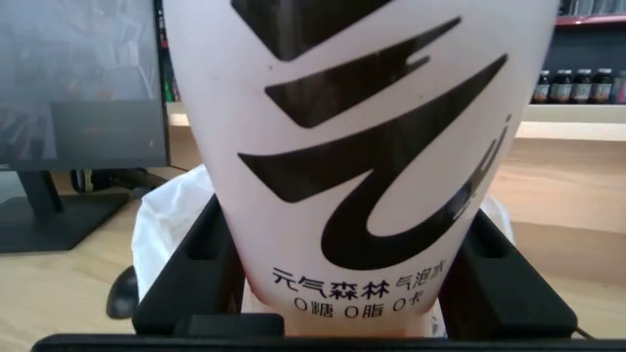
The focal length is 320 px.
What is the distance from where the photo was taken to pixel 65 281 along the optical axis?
1.320 feet

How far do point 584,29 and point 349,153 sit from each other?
2.022 meters

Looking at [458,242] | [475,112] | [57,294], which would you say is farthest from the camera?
[57,294]

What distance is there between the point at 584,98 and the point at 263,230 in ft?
6.124

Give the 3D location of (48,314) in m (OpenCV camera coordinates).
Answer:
(-0.284, 0.150, 0.351)

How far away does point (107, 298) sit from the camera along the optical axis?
0.371 meters

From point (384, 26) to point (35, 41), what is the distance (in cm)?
60.9

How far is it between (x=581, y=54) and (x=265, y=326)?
80.50 inches

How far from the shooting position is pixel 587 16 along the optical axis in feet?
4.620

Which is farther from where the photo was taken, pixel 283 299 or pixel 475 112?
pixel 283 299

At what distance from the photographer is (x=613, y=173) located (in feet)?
1.380

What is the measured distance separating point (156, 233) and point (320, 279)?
0.240 m

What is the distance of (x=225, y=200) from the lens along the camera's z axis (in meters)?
0.070

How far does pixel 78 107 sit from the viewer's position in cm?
47.3

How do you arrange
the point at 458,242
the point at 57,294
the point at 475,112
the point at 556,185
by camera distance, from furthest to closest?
the point at 556,185
the point at 57,294
the point at 458,242
the point at 475,112

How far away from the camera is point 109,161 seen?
482 mm

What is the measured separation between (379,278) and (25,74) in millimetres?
610

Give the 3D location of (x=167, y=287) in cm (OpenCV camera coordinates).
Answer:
(-3.2, 2.5, 7.3)

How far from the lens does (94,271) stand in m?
0.419

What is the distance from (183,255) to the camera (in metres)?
0.082

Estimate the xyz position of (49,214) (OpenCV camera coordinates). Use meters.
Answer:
(-0.441, 0.064, 0.545)

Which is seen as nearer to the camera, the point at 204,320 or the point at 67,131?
the point at 204,320

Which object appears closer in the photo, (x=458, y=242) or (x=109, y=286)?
(x=458, y=242)
